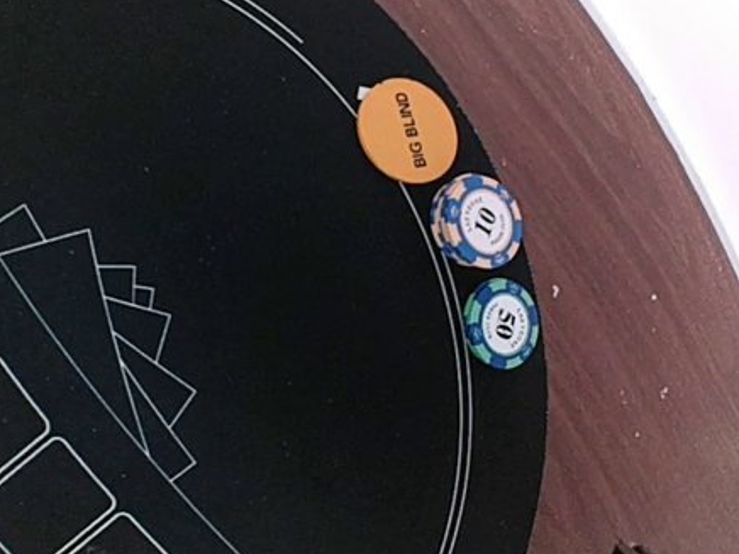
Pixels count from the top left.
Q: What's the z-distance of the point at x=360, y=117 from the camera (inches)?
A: about 9.3 in
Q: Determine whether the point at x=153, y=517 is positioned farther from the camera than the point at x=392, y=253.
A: no
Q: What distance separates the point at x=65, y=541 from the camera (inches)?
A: about 6.6 in
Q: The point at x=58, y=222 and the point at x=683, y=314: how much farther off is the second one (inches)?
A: about 5.9 in
